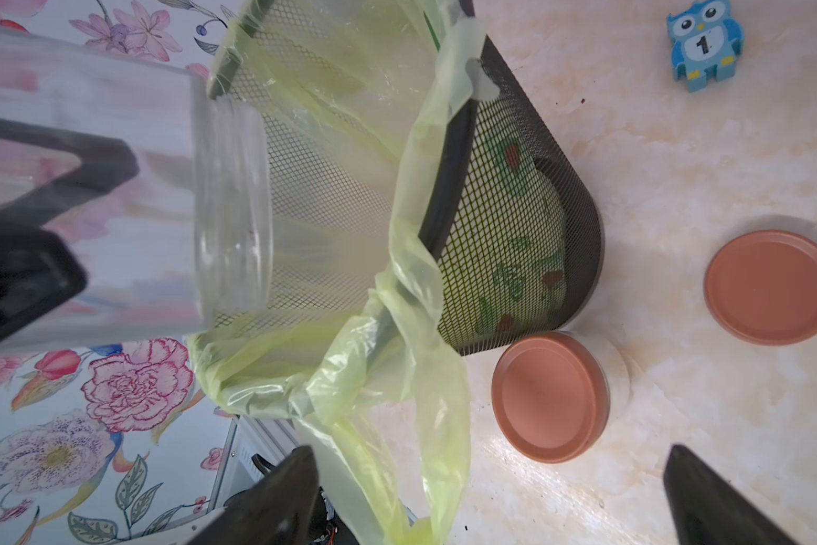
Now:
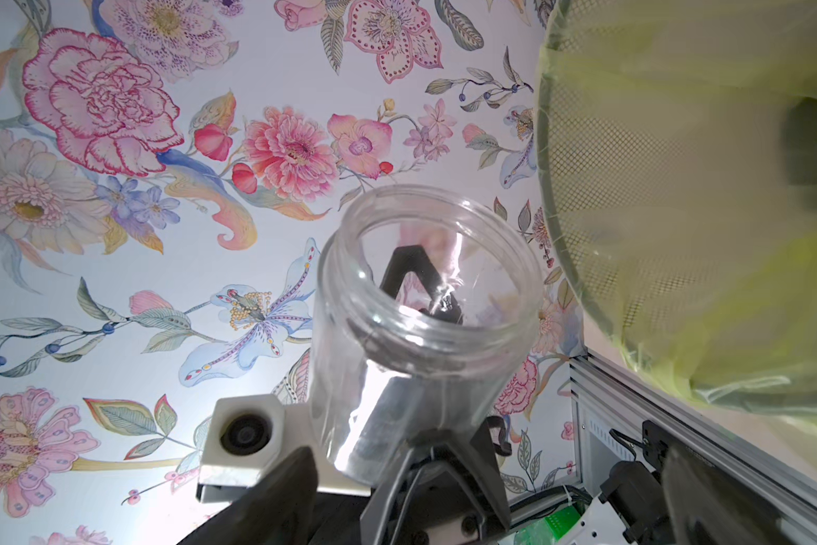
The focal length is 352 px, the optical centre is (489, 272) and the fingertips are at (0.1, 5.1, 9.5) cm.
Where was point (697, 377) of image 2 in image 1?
[232, 380]
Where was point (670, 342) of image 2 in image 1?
[239, 346]
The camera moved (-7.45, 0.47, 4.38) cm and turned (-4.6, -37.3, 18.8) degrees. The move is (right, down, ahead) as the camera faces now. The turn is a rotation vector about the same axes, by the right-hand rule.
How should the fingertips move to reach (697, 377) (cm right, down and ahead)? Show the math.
Match in image 1: (232, 380)
Lens distortion: small
Corrected for the turn = (232, 380) rotated by (4.6, 37.3, -18.8) degrees = (528, 362)
Disparity in x = 528 - 697 = -169 px
Pixels from centre = 528 - 489 = 39 px
Depth = (focal length * move right - pixels from centre * move ahead) / disparity = (352 * (-7.45) - 39 * 4.38) / (-169) = (-2622.4 - 170.82) / (-169) = -2793.22 / (-169) = 16.5 cm
Right of the camera ≈ 9.7 cm
Down from the camera ≈ 4.6 cm
From the fingertips = (right, down, depth) - fingertips = (9.7, 4.6, 16.5) - (0.1, 5.1, 9.5) = (9.6, -0.5, 7.0) cm
Would the fingertips close on that exact spot? no
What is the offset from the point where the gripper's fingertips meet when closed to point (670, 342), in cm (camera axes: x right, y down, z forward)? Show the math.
Match in image 1: (239, 346)
Lens distortion: small
Corrected for the turn = (239, 346) rotated by (4.6, 37.3, -18.8) degrees = (524, 335)
Disparity in x = 524 - 670 = -146 px
Pixels from centre = 524 - 489 = 35 px
Depth = (focal length * move right - pixels from centre * move ahead) / disparity = (352 * (-7.45) - 35 * 4.38) / (-146) = (-2622.4 - 153.3) / (-146) = -2775.7 / (-146) = 19.0 cm
Right of the camera ≈ 9.8 cm
Down from the camera ≈ 3.6 cm
From the fingertips = (right, down, depth) - fingertips = (9.8, 3.6, 19.0) - (0.1, 5.1, 9.5) = (9.7, -1.5, 9.5) cm
Would the fingertips close on that exact spot? no
